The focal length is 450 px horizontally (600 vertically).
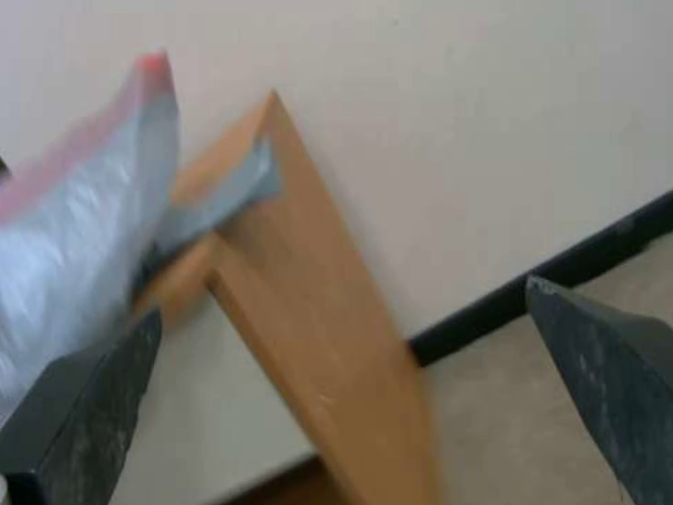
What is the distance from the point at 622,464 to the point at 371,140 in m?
0.59

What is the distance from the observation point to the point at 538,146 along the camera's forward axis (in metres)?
0.67

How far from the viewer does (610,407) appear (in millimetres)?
96

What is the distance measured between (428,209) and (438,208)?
16 millimetres

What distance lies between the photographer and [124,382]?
10.1 centimetres

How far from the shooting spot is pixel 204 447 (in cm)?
40.0

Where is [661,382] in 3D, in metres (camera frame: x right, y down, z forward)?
(0.057, 0.017, 0.083)

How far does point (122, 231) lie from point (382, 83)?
1.433 feet

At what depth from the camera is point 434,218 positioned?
2.350 feet

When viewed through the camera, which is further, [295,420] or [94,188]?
[295,420]

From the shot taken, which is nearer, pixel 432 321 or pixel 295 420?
pixel 295 420

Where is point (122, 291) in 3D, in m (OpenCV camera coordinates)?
(-0.140, 0.019, 0.288)

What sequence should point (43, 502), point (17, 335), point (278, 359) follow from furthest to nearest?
1. point (278, 359)
2. point (17, 335)
3. point (43, 502)

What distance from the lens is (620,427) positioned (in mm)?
94

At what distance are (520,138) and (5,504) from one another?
0.70 meters

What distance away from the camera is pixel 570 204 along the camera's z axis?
0.71 metres

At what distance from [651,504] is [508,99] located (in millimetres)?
620

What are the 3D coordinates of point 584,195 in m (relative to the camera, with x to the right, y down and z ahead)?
(0.374, -0.065, 0.706)

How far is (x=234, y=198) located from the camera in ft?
1.11

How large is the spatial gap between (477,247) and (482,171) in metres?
0.10

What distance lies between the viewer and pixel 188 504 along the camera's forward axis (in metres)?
0.44

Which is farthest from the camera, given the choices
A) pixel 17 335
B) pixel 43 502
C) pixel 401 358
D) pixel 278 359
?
pixel 401 358
